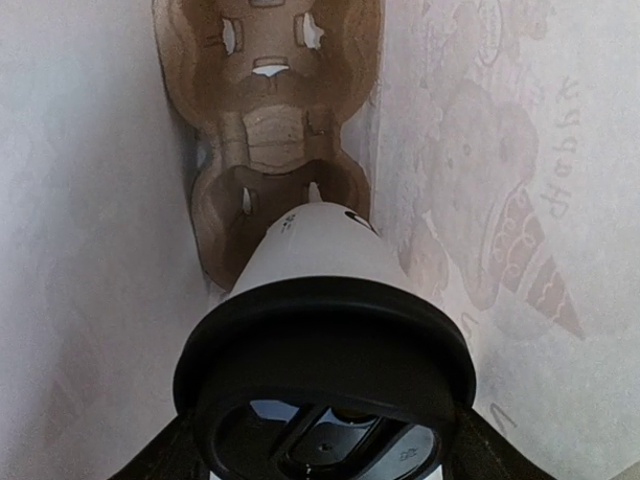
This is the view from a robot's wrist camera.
Operator: How far away from the viewer does the point at column 374, row 466 sit? Round it. Say it as you would aloud.
Robot: eight centimetres
Operator: How far away from the viewer does the point at column 430, row 328 sit? Round it. Say it as you would aloud.
Robot: eight centimetres
Operator: How far away from the viewer does the point at column 192, row 187 sit? Round it. Say it as you would aloud.
Robot: twenty-two centimetres
